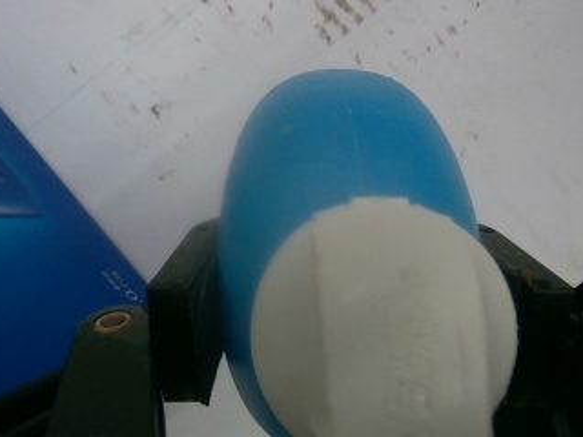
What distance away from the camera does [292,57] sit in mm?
250

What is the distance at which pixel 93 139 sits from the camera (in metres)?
0.254

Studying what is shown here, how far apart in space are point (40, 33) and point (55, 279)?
0.548 feet

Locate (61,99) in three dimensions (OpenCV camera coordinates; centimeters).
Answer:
(-14.6, -7.6, 25.3)

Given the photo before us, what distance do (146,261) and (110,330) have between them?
20.0 centimetres

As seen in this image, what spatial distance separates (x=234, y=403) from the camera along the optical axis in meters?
0.264

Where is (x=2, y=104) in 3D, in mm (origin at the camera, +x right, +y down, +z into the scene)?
(-183, -72, 253)

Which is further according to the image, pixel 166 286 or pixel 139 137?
pixel 139 137

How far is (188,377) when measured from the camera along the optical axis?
0.075 metres

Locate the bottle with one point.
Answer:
(343, 182)

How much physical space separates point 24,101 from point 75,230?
0.097m

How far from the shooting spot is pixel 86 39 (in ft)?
0.823

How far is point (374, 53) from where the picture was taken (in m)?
0.250

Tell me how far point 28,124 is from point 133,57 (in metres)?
0.080

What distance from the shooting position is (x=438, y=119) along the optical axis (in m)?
0.252

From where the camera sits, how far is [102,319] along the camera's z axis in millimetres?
71

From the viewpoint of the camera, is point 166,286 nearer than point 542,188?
Yes
